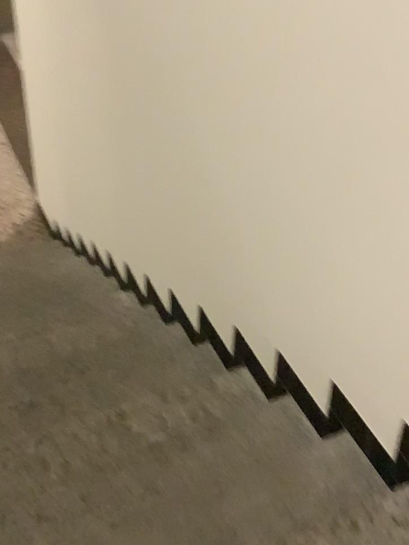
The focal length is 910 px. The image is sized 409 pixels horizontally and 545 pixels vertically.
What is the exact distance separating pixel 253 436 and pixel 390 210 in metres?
0.94

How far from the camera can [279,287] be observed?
265cm

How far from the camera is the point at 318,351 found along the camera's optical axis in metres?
2.52

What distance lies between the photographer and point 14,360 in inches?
144

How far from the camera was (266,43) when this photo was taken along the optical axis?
7.69 feet

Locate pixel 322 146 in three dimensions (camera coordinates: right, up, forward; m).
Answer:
(0.29, 0.31, 2.22)

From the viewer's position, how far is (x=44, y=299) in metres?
4.40

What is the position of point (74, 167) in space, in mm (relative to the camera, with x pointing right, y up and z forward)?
(-664, 535, 4625)

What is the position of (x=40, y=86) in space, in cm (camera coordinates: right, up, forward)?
(-90, 102, 493)

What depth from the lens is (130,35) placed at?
3308mm

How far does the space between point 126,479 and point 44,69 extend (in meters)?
2.82

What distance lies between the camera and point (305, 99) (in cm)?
223

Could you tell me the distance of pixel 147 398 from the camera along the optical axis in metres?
3.07

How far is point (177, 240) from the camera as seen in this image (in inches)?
134
